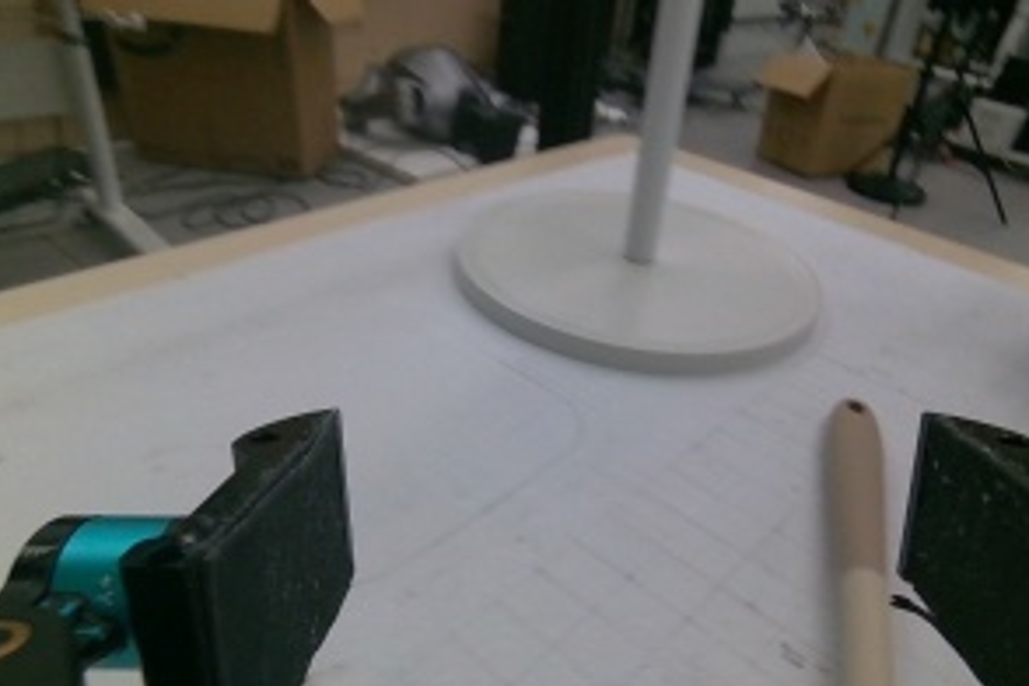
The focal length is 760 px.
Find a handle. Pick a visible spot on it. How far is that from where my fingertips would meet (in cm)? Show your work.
Where the fingertips would meet: at (622, 462), depth ≈ 11.2 cm
Handle: at (866, 596), depth ≈ 24.2 cm
Forward = object depth − fingertip depth = 24.2 − 11.2 = 13.0 cm
Right of the fingertips ≈ 9.1 cm
Down from the fingertips ≈ 5.1 cm
Distance = √(forward² + right² + down²) = √(13.0² + 9.1² + 5.1²) = 16.7 cm
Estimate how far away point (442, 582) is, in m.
0.24
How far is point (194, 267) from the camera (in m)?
0.40
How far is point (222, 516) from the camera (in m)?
0.07
